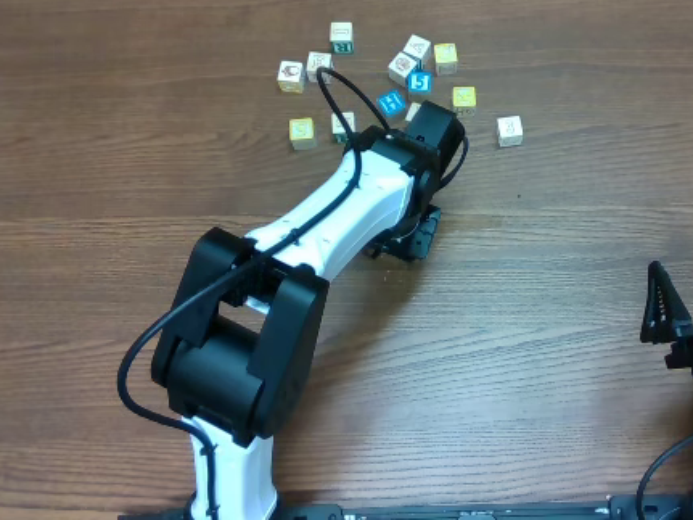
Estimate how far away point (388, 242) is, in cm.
81.6
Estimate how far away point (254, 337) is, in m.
0.515
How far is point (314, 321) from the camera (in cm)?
48.9
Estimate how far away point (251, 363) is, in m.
0.483
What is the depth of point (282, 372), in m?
0.479
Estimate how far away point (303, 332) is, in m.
0.476
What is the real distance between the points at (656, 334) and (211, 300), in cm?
41.9
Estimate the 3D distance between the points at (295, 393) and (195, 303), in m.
0.097
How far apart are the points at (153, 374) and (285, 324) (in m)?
0.108
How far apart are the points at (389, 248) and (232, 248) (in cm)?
34.4
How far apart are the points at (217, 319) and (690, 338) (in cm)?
42.5
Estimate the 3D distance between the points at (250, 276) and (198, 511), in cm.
26.3
